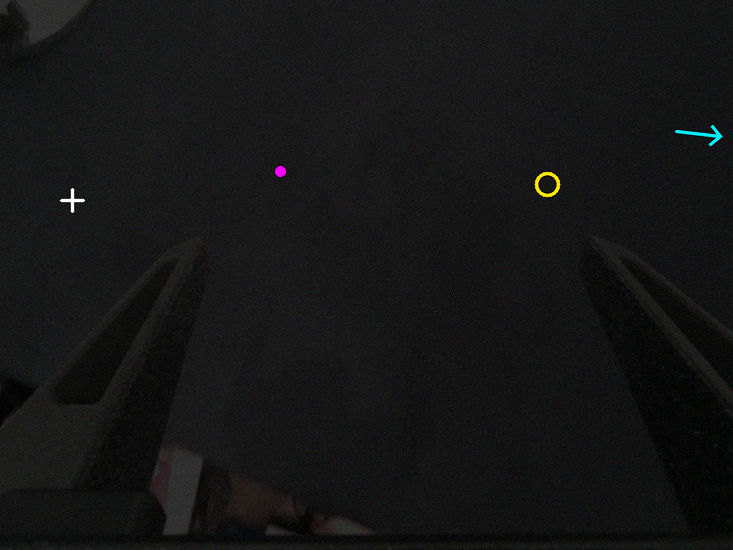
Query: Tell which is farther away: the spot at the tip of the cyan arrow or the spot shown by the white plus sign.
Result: The spot at the tip of the cyan arrow.
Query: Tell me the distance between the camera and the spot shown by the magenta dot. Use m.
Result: 0.329 meters.
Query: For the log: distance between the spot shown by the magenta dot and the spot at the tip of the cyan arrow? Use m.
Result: 0.321 meters.
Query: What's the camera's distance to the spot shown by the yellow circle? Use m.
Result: 0.350 meters.
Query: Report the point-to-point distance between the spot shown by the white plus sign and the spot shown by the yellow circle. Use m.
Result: 0.318 meters.
